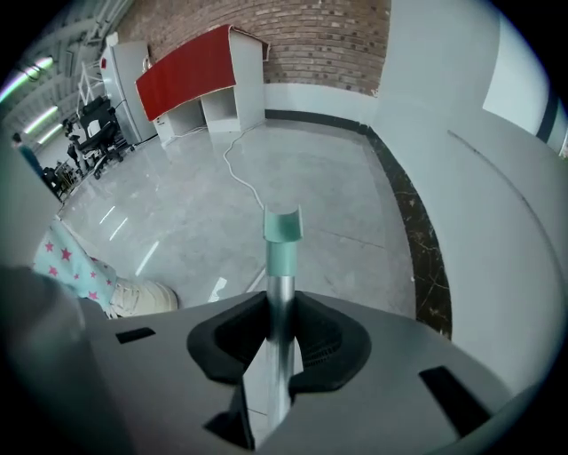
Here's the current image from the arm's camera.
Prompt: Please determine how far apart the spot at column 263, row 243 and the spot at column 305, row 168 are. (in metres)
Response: 0.371 metres

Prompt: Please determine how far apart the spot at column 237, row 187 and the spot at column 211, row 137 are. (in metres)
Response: 0.758 metres

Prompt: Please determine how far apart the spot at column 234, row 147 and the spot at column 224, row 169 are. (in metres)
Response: 0.257 metres

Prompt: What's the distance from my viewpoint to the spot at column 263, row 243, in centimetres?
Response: 31.5 centimetres

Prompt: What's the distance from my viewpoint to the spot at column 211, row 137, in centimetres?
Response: 84.0 centimetres

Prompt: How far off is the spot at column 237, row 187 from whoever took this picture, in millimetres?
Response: 444 millimetres

